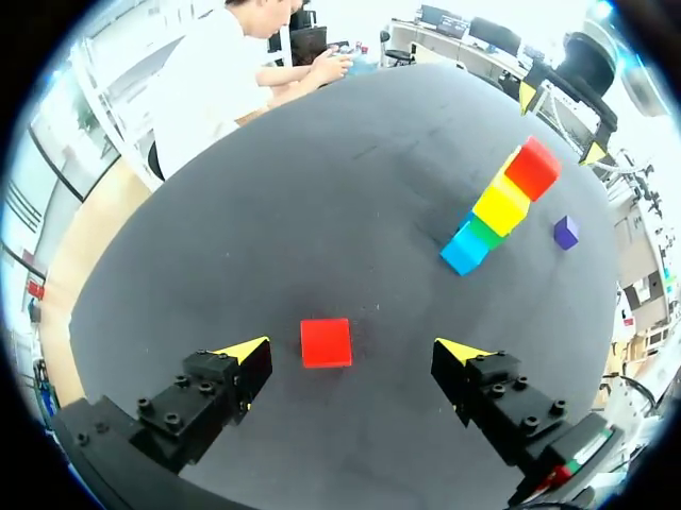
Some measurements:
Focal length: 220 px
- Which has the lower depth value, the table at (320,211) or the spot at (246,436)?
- the spot at (246,436)
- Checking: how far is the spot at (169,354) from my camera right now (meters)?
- ~0.139 meters
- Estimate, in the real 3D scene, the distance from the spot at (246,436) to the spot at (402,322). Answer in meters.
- ~0.160 meters
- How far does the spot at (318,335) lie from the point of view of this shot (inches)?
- ~5.3 inches
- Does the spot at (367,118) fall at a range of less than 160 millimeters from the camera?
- no
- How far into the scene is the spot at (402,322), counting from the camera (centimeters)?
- ~16.8 centimeters
